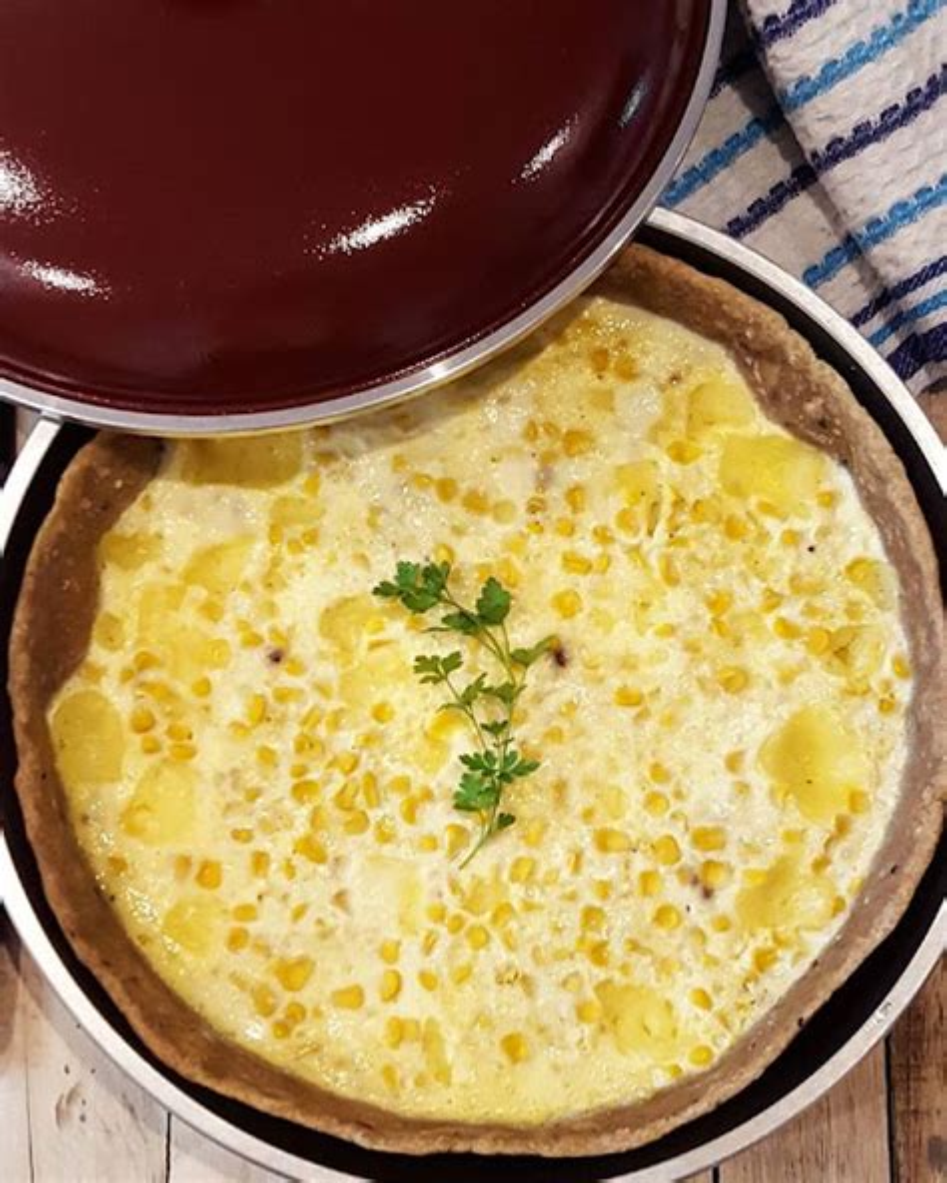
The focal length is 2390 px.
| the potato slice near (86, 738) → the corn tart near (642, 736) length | 15.2 cm |
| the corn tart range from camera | 64.9 cm |
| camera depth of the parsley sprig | 64.6 cm |
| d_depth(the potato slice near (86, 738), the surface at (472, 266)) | 10.5 cm |
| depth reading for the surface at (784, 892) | 64.3 cm |
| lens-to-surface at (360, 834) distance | 65.1 cm |
